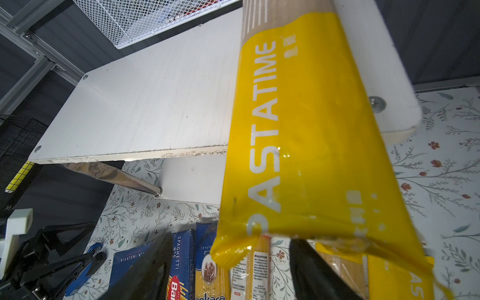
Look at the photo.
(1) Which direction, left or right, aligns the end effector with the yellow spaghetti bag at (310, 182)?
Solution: Right.
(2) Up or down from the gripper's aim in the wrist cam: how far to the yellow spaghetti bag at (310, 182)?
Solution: 4.1 cm up.
